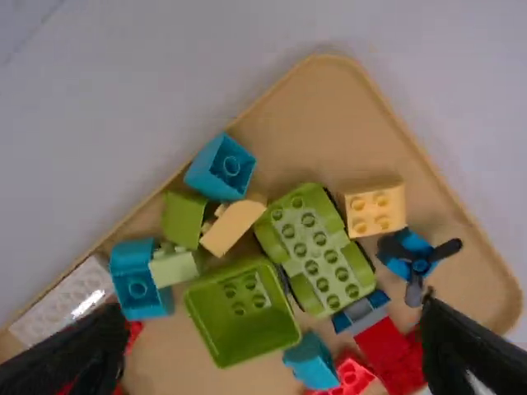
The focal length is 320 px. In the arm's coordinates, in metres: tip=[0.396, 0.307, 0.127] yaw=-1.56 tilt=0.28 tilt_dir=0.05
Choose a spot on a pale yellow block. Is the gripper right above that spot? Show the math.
Pale yellow block: pixel (375, 210)
Where the gripper would land: (273, 218)
Offset right in the picture ≈ 0.071 m
Offset up in the picture ≈ 0.004 m
Picture right, in the arm's axes = (cos(yaw), sin(yaw)) = (cos(-1.56), sin(-1.56)) = (0.011, -1.000)
Picture up, in the arm's axes = (-sin(yaw), cos(yaw)) = (1.000, 0.011)
Move = offset right × picture right + offset up × picture up = 0.071 × (0.011, -1.000) + 0.004 × (1.000, 0.011) = (0.005, -0.071) m
Target = tip + move = (0.396, 0.307) + (0.005, -0.071) = (0.401, 0.236) m
Distance to move = √(0.005² + (-0.071)²) = 0.071 m
Lined up (within 0.02 m)? 0.071 ≥ 0.02, so no
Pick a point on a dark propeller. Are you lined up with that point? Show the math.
Dark propeller: pixel (419, 263)
Where the gripper would land: (273, 218)
Offset right in the picture ≈ 0.104 m
Offset up in the picture ≈ -0.034 m
Picture right, in the arm's axes = (cos(yaw), sin(yaw)) = (cos(-1.56), sin(-1.56)) = (0.011, -1.000)
Picture up, in the arm's axes = (-sin(yaw), cos(yaw)) = (1.000, 0.011)
Move = offset right × picture right + offset up × picture up = 0.104 × (0.011, -1.000) + (-0.034) × (1.000, 0.011) = (-0.033, -0.104) m
Target = tip + move = (0.396, 0.307) + (-0.033, -0.104) = (0.363, 0.203) m
Distance to move = √((-0.033)² + (-0.104)²) = 0.109 m
Lined up (within 0.02 m)? 0.109 ≥ 0.02, so no
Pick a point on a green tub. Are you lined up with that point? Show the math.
Green tub: pixel (240, 313)
Where the gripper would land: (273, 218)
Offset right in the picture ≈ -0.024 m
Offset up in the picture ≈ -0.069 m
Picture right, in the arm's axes = (cos(yaw), sin(yaw)) = (cos(-1.56), sin(-1.56)) = (0.011, -1.000)
Picture up, in the arm's axes = (-sin(yaw), cos(yaw)) = (1.000, 0.011)
Move = offset right × picture right + offset up × picture up = -0.024 × (0.011, -1.000) + (-0.069) × (1.000, 0.011) = (-0.069, 0.023) m
Target = tip + move = (0.396, 0.307) + (-0.069, 0.023) = (0.327, 0.330) m
Distance to move = √((-0.069)² + 0.023²) = 0.073 m
Lined up (within 0.02 m)? 0.073 ≥ 0.02, so no
